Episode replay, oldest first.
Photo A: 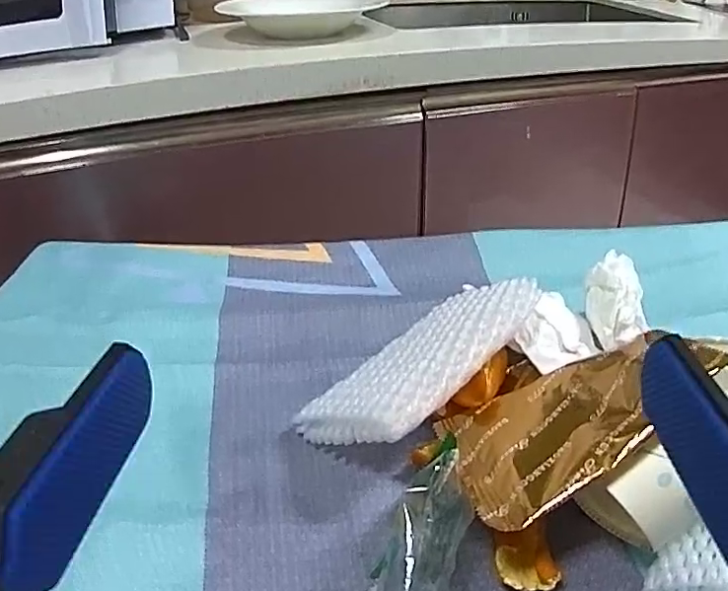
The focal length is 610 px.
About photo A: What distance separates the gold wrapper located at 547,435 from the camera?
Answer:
Around 0.226 meters.
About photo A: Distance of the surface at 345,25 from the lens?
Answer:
Around 0.687 meters.
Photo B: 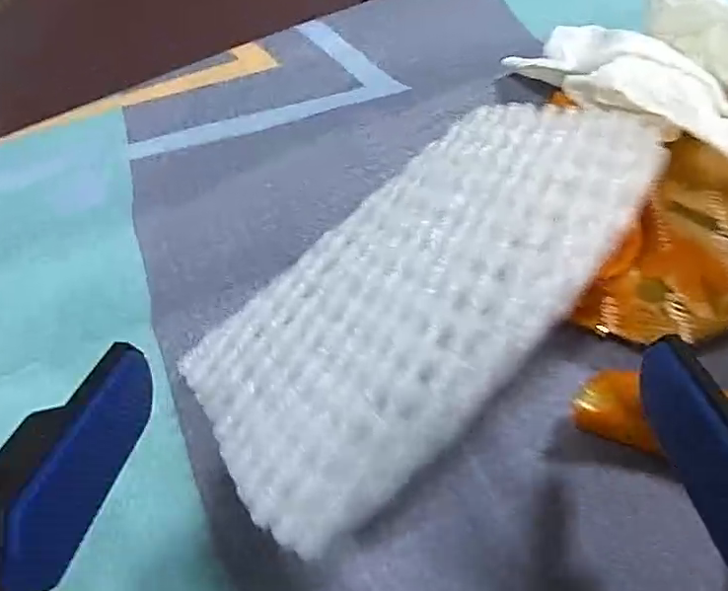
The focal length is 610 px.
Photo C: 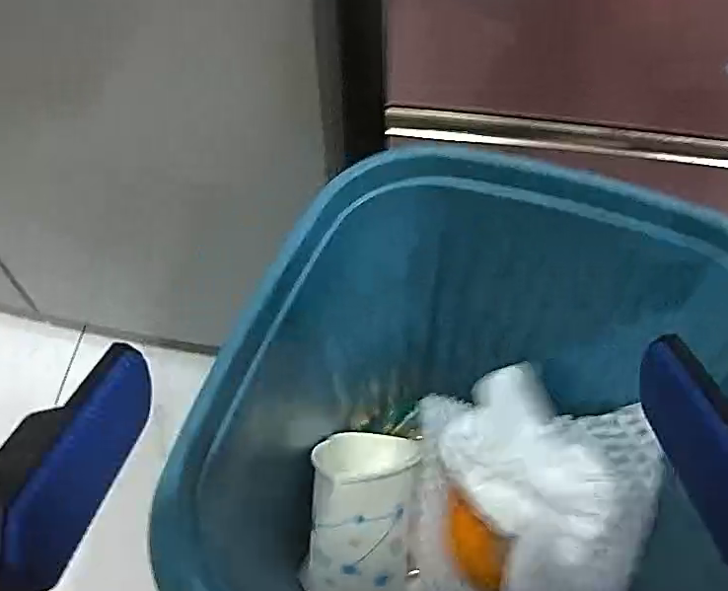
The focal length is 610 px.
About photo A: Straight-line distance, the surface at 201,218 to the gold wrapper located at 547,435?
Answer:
Around 0.487 meters.
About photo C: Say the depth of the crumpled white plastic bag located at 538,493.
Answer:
Around 0.266 meters.
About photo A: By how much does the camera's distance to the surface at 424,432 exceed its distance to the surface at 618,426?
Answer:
Around 0.083 meters.
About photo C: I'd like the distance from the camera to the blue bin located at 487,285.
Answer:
Around 0.272 meters.
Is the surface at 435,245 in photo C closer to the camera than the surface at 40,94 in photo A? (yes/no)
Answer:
Yes.
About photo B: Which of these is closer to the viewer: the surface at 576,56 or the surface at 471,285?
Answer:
The surface at 471,285.
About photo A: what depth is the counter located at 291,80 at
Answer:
Around 0.582 meters.
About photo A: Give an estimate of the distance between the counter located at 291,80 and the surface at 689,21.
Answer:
Around 0.784 meters.
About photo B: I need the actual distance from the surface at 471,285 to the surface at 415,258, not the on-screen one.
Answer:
Around 0.016 meters.
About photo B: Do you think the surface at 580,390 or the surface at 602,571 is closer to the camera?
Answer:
The surface at 602,571.
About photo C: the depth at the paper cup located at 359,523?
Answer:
Around 0.254 meters.
